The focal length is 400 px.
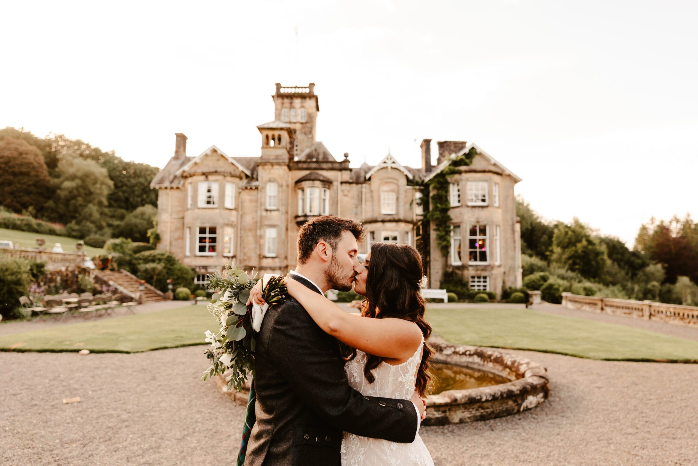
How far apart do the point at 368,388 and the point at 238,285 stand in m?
0.98

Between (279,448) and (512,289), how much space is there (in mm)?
25865

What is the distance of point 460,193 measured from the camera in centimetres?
2681

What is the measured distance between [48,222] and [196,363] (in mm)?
49940

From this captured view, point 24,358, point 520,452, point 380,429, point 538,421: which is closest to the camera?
point 380,429

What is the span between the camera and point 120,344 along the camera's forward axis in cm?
1019

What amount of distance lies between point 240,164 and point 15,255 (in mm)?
15008

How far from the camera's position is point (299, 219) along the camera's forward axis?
2684 cm

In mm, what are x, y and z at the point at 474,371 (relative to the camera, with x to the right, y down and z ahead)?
(2448, 2712, 7734)

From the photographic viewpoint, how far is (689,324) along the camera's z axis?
16.0 metres

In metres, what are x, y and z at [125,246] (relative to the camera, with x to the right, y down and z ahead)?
(-15.15, 0.92, 26.72)

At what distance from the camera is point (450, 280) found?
85.1ft

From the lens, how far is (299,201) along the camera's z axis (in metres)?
27.3

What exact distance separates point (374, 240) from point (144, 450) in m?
22.9

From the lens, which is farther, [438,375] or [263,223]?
[263,223]

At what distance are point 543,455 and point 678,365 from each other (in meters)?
6.75

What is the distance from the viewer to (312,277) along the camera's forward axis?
2172mm

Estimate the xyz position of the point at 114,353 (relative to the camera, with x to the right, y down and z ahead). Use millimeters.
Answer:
(-5550, 2864, 9367)

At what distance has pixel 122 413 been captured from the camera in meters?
5.65

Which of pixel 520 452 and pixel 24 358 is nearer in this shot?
pixel 520 452

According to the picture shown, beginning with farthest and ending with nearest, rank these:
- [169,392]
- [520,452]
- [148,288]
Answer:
[148,288] → [169,392] → [520,452]

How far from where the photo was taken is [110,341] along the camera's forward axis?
35.1ft

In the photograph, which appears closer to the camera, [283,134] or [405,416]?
[405,416]
